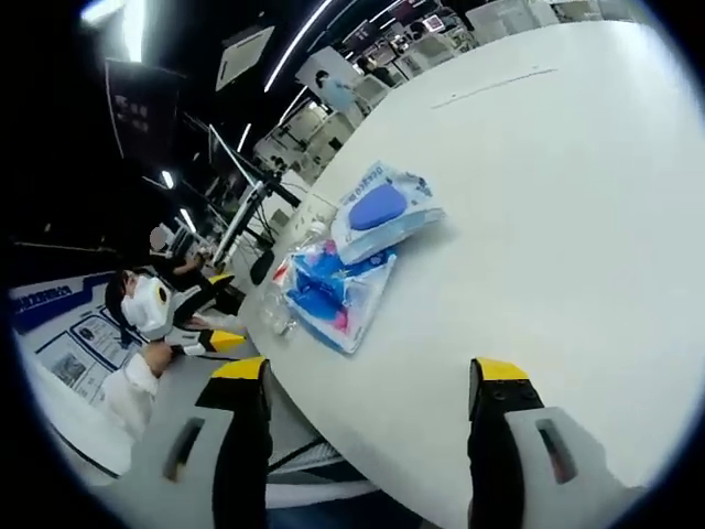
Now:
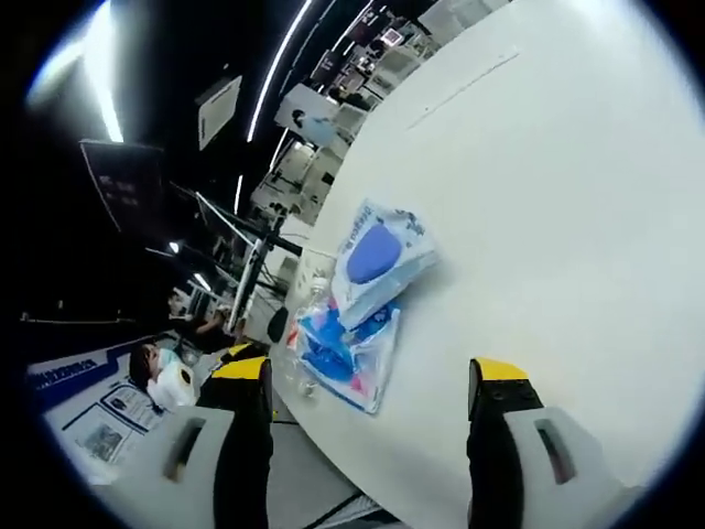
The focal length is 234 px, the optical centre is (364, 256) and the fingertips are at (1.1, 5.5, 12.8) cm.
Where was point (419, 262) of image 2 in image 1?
[425, 215]
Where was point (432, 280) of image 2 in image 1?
[432, 238]
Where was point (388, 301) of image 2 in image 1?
[387, 246]
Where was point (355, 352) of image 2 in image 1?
[348, 284]
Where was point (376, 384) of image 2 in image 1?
[360, 323]
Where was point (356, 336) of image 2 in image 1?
[349, 274]
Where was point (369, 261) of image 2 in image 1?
[372, 212]
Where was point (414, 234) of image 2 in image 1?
[422, 195]
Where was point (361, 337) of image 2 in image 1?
[356, 274]
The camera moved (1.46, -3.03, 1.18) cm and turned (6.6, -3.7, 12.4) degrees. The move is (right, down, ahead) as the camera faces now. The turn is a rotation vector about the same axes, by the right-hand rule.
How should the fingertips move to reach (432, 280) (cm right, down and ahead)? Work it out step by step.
Match in image 1: (432, 238)
Lens distortion: too large to triangulate
Estimated depth ~ 20.3 cm
Right of the camera ~ 6.1 cm
Down from the camera ~ 2.2 cm
From the fingertips = (right, down, depth) - fingertips = (6.1, 2.2, 20.3) - (1.1, 5.5, 12.8) = (5.0, -3.3, 7.5) cm
Between the fingers? no
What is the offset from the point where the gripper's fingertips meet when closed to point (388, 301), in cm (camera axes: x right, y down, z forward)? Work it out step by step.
Match in image 1: (387, 246)
Lens distortion: small
With the camera's turn undone = (387, 246) rotated by (-6.6, 3.7, -12.4) degrees = (402, 266)
Disparity in y = 266 - 301 = -35 px
Pixels from centre = 266 - 256 = 10 px
Depth = (focal length * move down - pixels from centre * move ahead) / disparity = (234 * (-3.03) - 10 * 1.18) / (-35) = (-709.02 - 11.8) / (-35) = -720.82 / (-35) = 20.6 cm
Right of the camera = (x - centre x) * depth / focal length = (388 - 364) * 20.6 / 234 = 2.1 cm
Down from the camera = (y - centre y) * depth / focal length = (301 - 256) * 20.6 / 234 = 4.0 cm
From the fingertips = (right, down, depth) - fingertips = (2.1, 4.0, 20.6) - (1.1, 5.5, 12.8) = (1.0, -1.5, 7.8) cm
Between the fingers? no
